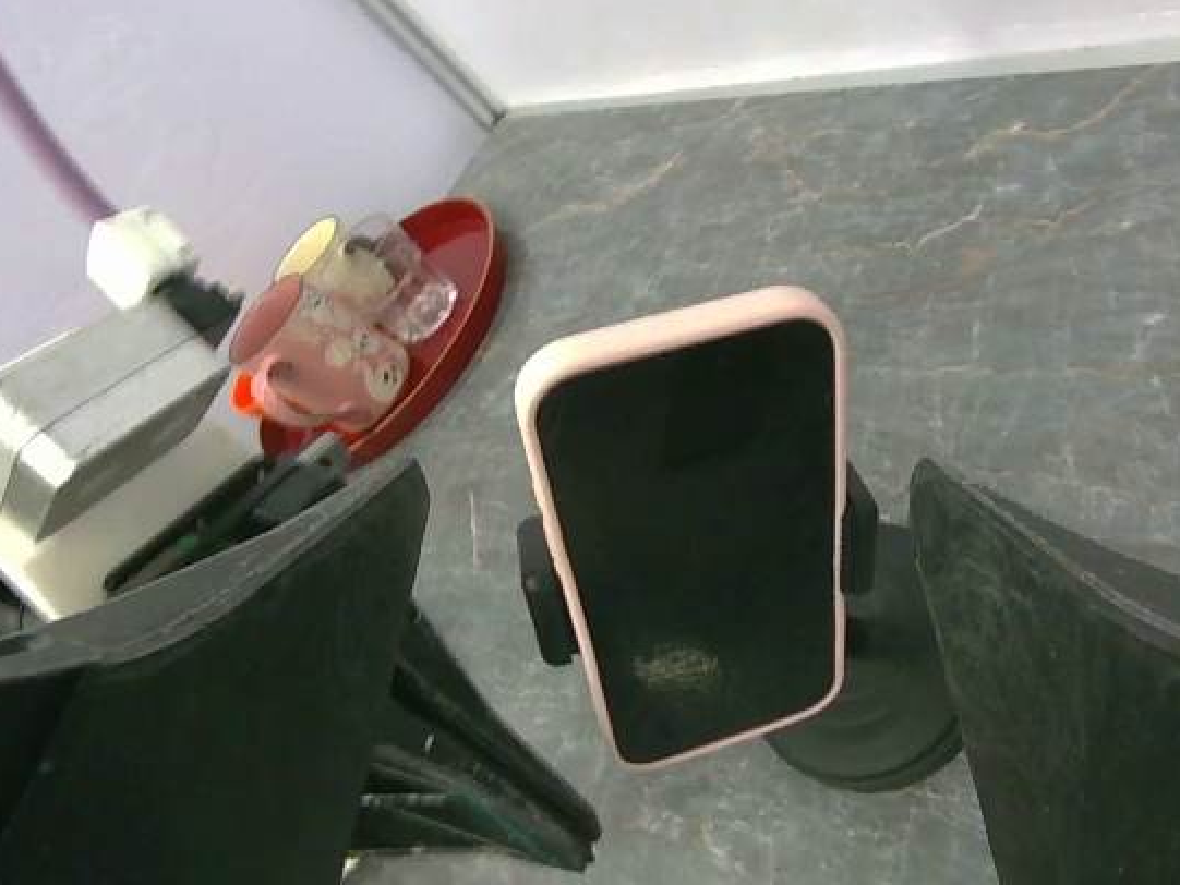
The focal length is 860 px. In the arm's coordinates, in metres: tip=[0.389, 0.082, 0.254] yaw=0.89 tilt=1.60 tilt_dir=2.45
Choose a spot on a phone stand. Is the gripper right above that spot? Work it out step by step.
Phone stand: pixel (888, 733)
Where the gripper would land: (1034, 804)
Gap right in the image ≈ -0.047 m
Gap up in the image ≈ 0.031 m
Image right, in the arm's axes = (cos(yaw), sin(yaw)) = (cos(0.89), sin(0.89)) = (0.629, 0.777)
Image up, in the arm's axes = (-sin(yaw), cos(yaw)) = (-0.777, 0.629)
Move = gap right × image right + gap up × image up = -0.047 × (0.629, 0.777) + 0.031 × (-0.777, 0.629) = (-0.054, -0.017) m
Goal = tip + move = (0.389, 0.082) + (-0.054, -0.017) = (0.335, 0.065) m
Length of the move = √((-0.054)² + (-0.017)²) = 0.057 m
Lined up (within 0.02 m)? 0.057 ≥ 0.02, so no
